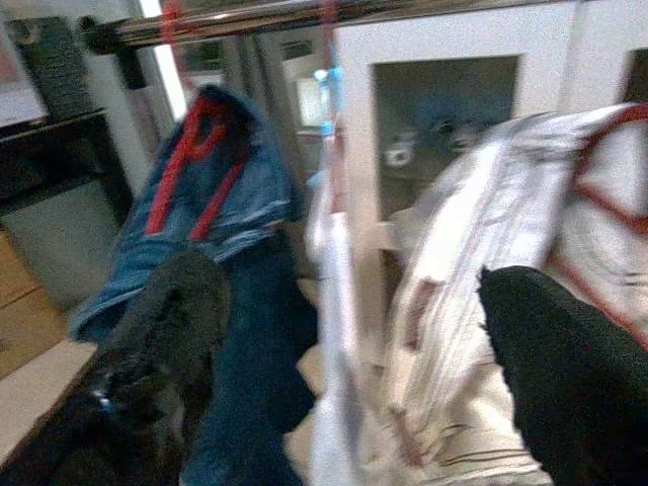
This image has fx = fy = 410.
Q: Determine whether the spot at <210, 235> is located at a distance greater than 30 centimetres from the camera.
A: Yes.
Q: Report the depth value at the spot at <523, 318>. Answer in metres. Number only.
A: 0.083
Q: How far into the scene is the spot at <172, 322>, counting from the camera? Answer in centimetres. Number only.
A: 7.1
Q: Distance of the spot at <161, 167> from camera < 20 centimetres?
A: No.
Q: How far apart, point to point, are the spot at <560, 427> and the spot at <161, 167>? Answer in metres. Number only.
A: 0.376
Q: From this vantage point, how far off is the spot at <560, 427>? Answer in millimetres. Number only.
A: 71
